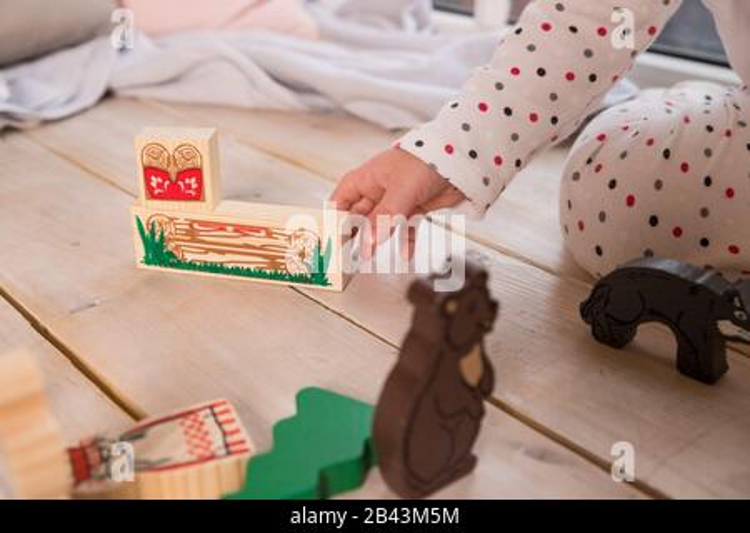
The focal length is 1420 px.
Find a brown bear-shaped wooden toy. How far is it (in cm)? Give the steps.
Pixel: (437, 388)
Edges: (410, 497), (469, 264)
Size in the image = sqrt((469 - 410)**2 + (497 - 264)**2) = 240 px
Physical size ~ 7.8 cm
Distance = focal length * physical size / size in the image = 1420 * 7.8 / 240 = 46.1 cm
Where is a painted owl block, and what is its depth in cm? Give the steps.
Pixel: (179, 169)
Edges: (142, 132), (214, 209)
Size in the image = sqrt((214 - 142)**2 + (209 - 132)**2) = 105 px
Physical size ~ 4.4 cm
Distance = focal length * physical size / size in the image = 1420 * 4.4 / 105 = 59.5 cm
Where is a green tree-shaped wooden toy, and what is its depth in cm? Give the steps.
Pixel: (314, 450)
Edges: (229, 498), (372, 408)
Size in the image = sqrt((372 - 229)**2 + (498 - 408)**2) = 169 px
Physical size ~ 5.8 cm
Distance = focal length * physical size / size in the image = 1420 * 5.8 / 169 = 48.7 cm
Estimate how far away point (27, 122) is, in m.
0.805
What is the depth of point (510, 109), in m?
0.589
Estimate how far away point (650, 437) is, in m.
0.510
